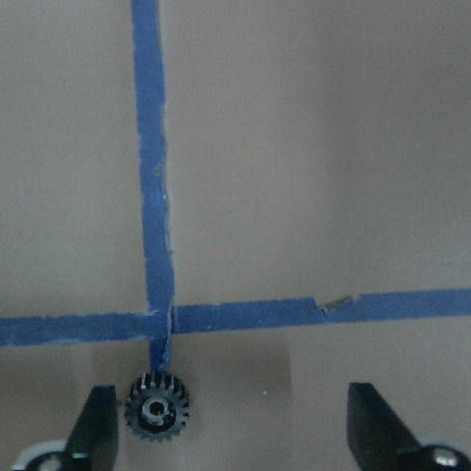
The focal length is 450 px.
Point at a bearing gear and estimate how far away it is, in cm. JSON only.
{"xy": [158, 404], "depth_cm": 15.7}
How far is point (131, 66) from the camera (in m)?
0.155
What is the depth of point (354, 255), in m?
0.163
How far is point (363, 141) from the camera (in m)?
0.160
